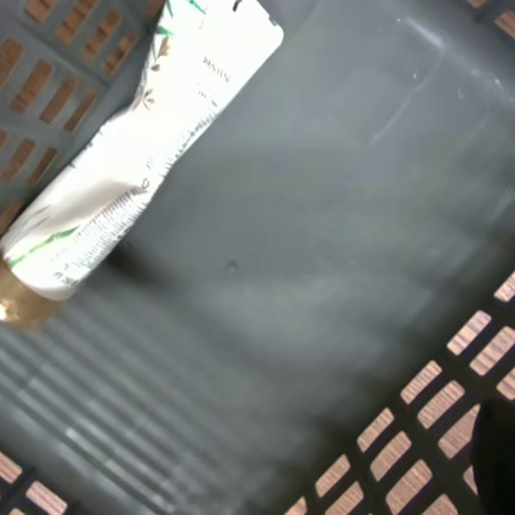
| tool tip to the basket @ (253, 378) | 19.1 cm. |
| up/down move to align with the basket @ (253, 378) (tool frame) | Down 11.7 cm. |
